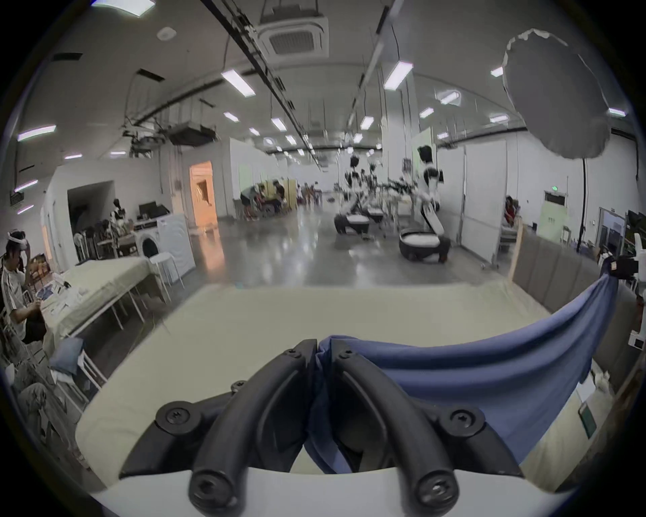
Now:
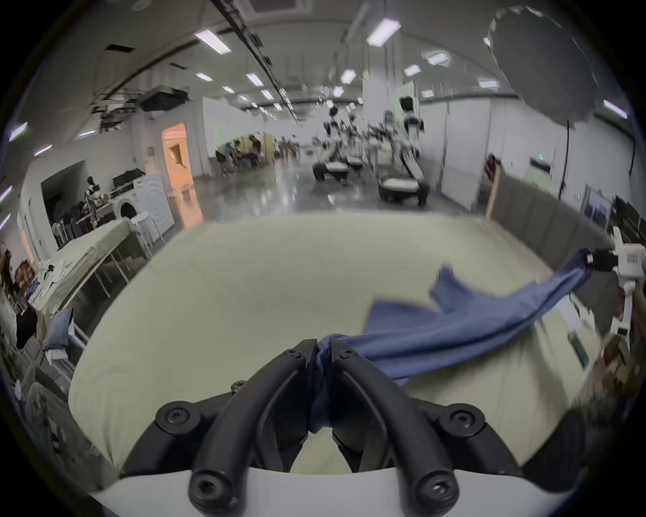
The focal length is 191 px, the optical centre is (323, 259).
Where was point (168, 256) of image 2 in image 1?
[185, 319]
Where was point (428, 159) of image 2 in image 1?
[448, 210]
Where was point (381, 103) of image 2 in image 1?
[399, 151]
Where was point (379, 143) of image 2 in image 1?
[399, 195]
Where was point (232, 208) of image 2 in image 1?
[254, 254]
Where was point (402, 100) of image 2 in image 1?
[420, 149]
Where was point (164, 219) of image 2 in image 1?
[184, 262]
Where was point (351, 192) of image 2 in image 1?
[372, 246]
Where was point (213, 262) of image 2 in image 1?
[231, 339]
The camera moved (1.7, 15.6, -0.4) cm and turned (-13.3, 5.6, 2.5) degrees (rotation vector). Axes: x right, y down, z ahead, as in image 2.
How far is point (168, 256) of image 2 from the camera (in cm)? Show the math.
Match in image 1: (185, 319)
Lens distortion: too large to triangulate
Depth ≈ 68.9 cm
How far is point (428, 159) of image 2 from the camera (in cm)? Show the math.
Match in image 1: (448, 210)
Lens distortion: too large to triangulate
Depth ≈ 313.4 cm
